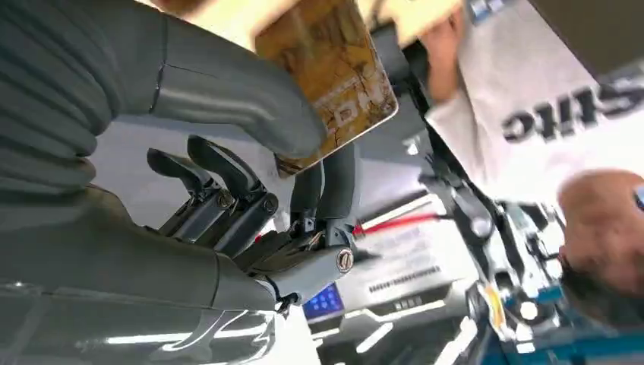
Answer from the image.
Of the two, the spot at (398, 44) and the spot at (372, 19), the one nearest the camera is the spot at (372, 19).
Of the two, the spot at (177, 144) and the spot at (615, 49), the one nearest the camera is the spot at (615, 49).
Of the two, the spot at (415, 56) and the spot at (536, 234), the one nearest the camera is the spot at (415, 56).
